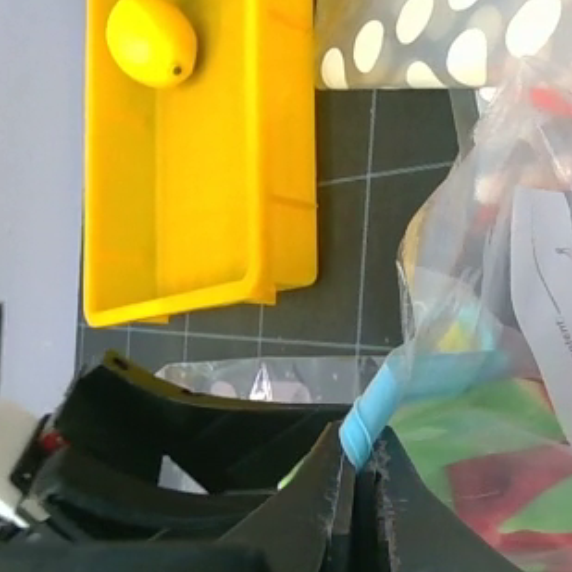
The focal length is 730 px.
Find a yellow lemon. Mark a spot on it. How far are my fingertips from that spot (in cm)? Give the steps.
Where the fingertips would meet: at (359, 442), depth ≈ 14.9 cm
Yellow lemon: at (150, 32), depth ≈ 56.3 cm
Forward = object depth − fingertip depth = 56.3 − 14.9 = 41.4 cm
Right of the fingertips ≈ -17.1 cm
Down from the fingertips ≈ -27.0 cm
Total distance = √(forward² + right² + down²) = √(41.4² + (-17.1)² + (-27.0)²) = 52.3 cm
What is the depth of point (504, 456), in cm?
17.1
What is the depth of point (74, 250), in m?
0.80
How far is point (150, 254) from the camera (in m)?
0.63
